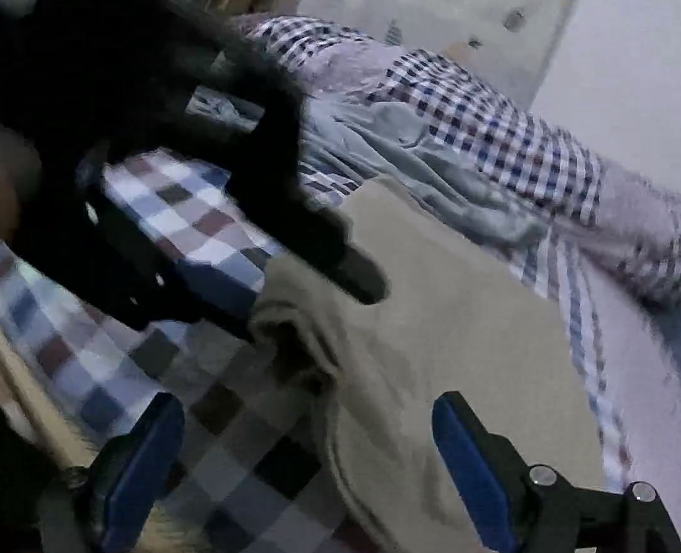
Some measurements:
Guess how far point x=180, y=126 is from the lens. Use a full sentence.
From the look of it, point x=180, y=126 is 11.0cm from the camera.
Let me check the distance from point x=439, y=149 to point x=615, y=337. Use a full sentence.
Point x=615, y=337 lies at a distance from point x=439, y=149 of about 46.7cm.
Can you estimate how far point x=224, y=464 is from point x=241, y=250? Use a full sentence.
Measured point to point, point x=241, y=250 and point x=224, y=464 are 14.4cm apart.
So how far away from us is point x=439, y=149 in this picture? Use a full sentence.
From the look of it, point x=439, y=149 is 69.7cm from the camera.
